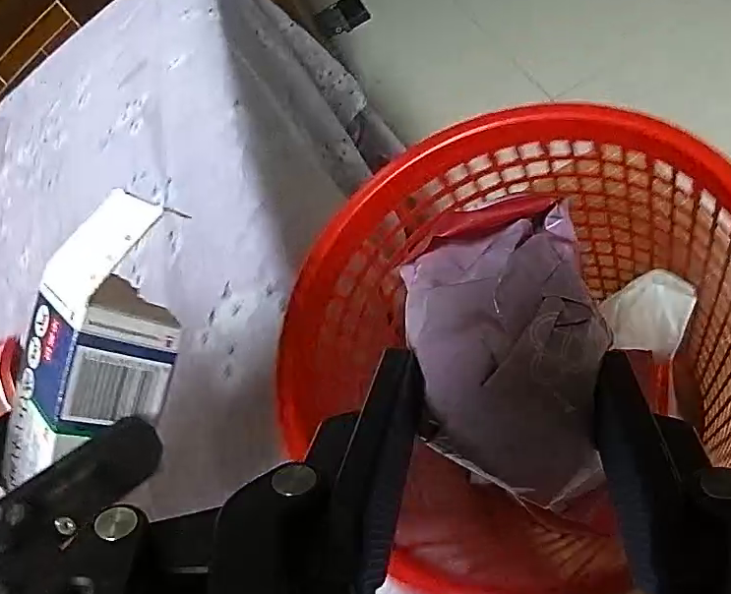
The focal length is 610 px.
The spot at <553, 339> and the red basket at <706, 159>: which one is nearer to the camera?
the spot at <553, 339>
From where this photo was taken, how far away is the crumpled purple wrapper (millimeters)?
110 millimeters
